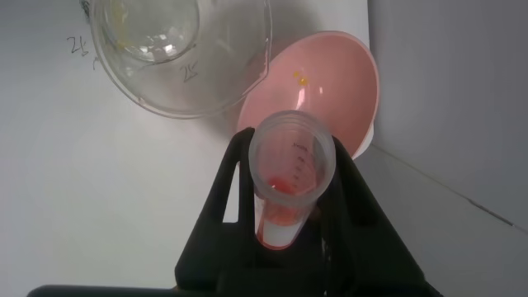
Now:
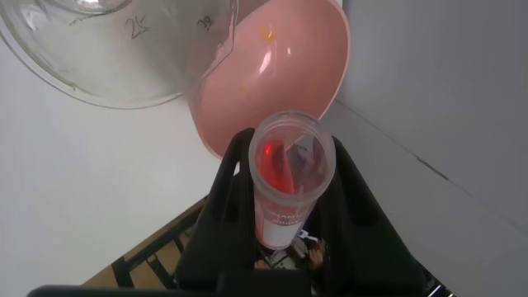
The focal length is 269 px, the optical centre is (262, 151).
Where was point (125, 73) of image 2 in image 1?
[176, 110]
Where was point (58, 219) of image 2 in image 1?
[105, 247]
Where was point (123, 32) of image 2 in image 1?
[178, 76]
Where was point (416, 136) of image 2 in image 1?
[463, 176]
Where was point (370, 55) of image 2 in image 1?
[403, 96]
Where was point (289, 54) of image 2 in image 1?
[321, 93]
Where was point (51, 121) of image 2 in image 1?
[112, 150]
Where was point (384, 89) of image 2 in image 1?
[421, 129]
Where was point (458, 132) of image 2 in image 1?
[511, 167]
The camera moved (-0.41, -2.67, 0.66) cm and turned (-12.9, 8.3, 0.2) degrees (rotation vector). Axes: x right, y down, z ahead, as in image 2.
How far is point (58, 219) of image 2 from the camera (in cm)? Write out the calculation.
In image 1: (105, 247)
Lens distortion: small
Corrected for the turn = (105, 247) rotated by (12.9, -8.3, -0.2) degrees = (59, 189)
Shift in y = 189 - 219 = -30 px
Pixels from centre = 189 - 151 = 38 px
Depth = (focal length · move down - pixels from centre · move ahead) / shift = (269 · (-2.67) - 38 · 0.66) / (-30) = (-718.23 - 25.08) / (-30) = -743.31 / (-30) = 24.8 cm
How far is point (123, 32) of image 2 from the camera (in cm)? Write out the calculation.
In image 1: (178, 76)
Lens distortion: small
Corrected for the turn = (178, 76) rotated by (12.9, -8.3, -0.2) degrees = (121, -2)
Shift in y = -2 - 32 = -34 px
Pixels from centre = -2 - 151 = -153 px
Depth = (focal length · move down - pixels from centre · move ahead) / shift = (269 · (-2.67) - (-153) · 0.66) / (-34) = (-718.23 - (-100.98)) / (-34) = -617.25 / (-34) = 18.2 cm
